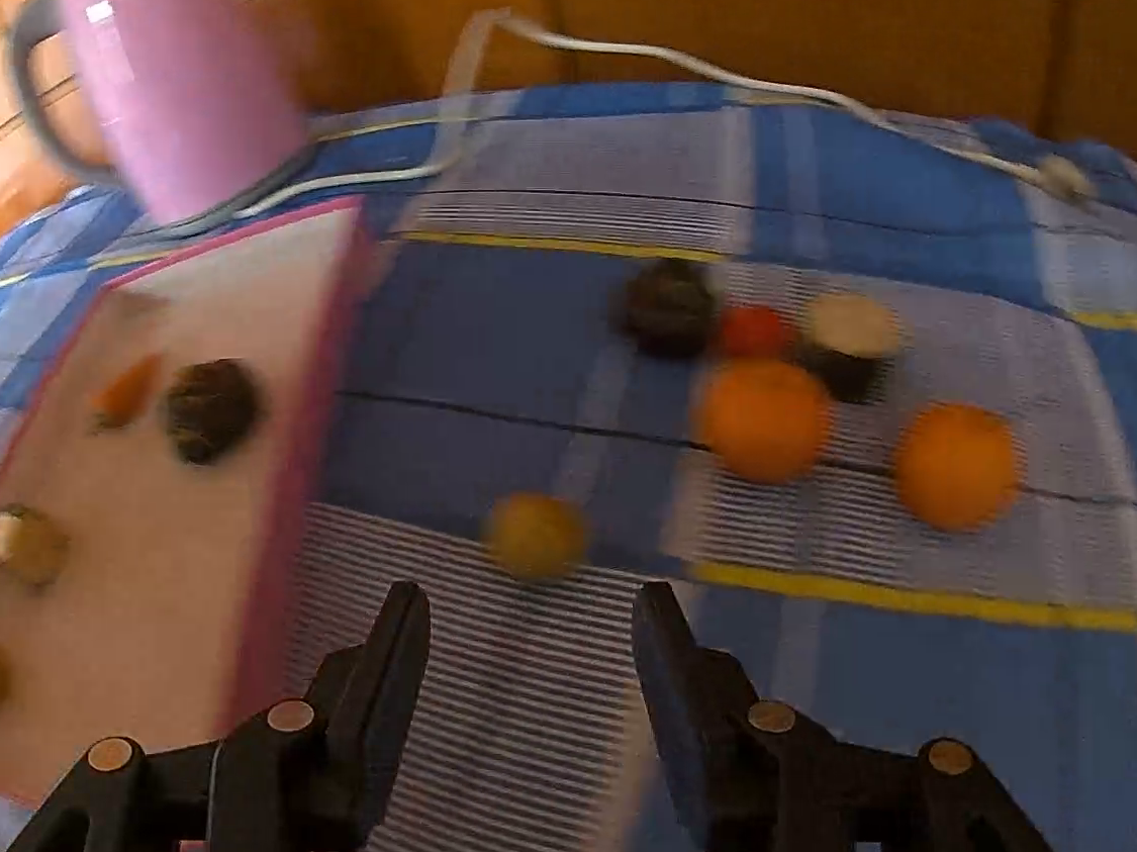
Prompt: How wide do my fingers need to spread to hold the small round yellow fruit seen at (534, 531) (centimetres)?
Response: about 2.8 centimetres

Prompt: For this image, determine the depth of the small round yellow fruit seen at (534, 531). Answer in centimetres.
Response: about 16.5 centimetres

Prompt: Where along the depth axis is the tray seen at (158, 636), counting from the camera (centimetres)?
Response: about 17.9 centimetres

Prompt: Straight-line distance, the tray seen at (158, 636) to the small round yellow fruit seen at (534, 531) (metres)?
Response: about 0.138 metres

